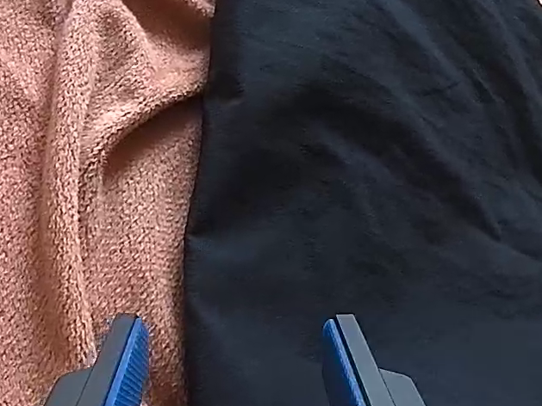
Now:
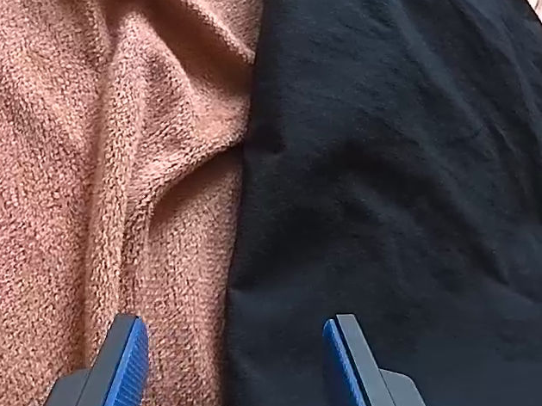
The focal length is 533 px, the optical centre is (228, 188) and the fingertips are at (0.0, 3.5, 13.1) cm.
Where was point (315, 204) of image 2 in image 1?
[277, 148]
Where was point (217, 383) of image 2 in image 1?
[177, 333]
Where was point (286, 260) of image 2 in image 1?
[248, 205]
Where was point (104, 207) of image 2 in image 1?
[57, 155]
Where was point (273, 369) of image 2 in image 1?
[237, 318]
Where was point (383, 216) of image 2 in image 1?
[351, 161]
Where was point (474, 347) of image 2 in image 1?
[464, 304]
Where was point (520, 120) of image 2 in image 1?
[504, 72]
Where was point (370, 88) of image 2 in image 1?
[334, 34]
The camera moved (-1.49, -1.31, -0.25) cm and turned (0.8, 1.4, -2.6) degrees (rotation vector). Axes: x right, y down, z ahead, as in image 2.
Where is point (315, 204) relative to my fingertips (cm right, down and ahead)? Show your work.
Same point in image 1: (277, 148)
Lens distortion: small
Without the rotation = (277, 148) rotated by (-0.8, -1.4, 2.6) degrees = (265, 158)
Shift in x = 265 - 315 = -50 px
Pixels from centre = 265 - 228 = 37 px
Depth = (focal length × move right - pixels from centre × move ahead) / shift = (533 × (-1.49) - 37 × (-0.25)) / (-50) = (-794.17 - (-9.25)) / (-50) = -784.92 / (-50) = 15.7 cm
Right of the camera = (x - centre x) × depth / focal length = (315 - 228) × 15.7 / 533 = 2.6 cm
Down from the camera = (y - centre y) × depth / focal length = (204 - 188) × 15.7 / 533 = 0.5 cm
From the fingertips = (right, down, depth) - fingertips = (2.6, 0.5, 15.7) - (0.0, 3.5, 13.1) = (2.6, -3.0, 2.6) cm
Between the fingers? no
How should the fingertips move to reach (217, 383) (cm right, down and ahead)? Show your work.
Same point in image 1: (177, 333)
Lens distortion: small
Without the rotation = (177, 333) rotated by (-0.8, -1.4, 2.6) degrees = (157, 339)
Shift in x = 157 - 217 = -60 px
Pixels from centre = 157 - 228 = -71 px
Depth = (focal length × move right - pixels from centre × move ahead) / shift = (533 × (-1.49) - (-71) × (-0.25)) / (-60) = (-794.17 - 17.75) / (-60) = -811.92 / (-60) = 13.5 cm
Right of the camera ≈ -0.3 cm
Down from the camera ≈ 5.2 cm
From the fingertips = (right, down, depth) - fingertips = (-0.3, 5.2, 13.5) - (0.0, 3.5, 13.1) = (-0.3, 1.7, 0.4) cm
Between the fingers? maybe
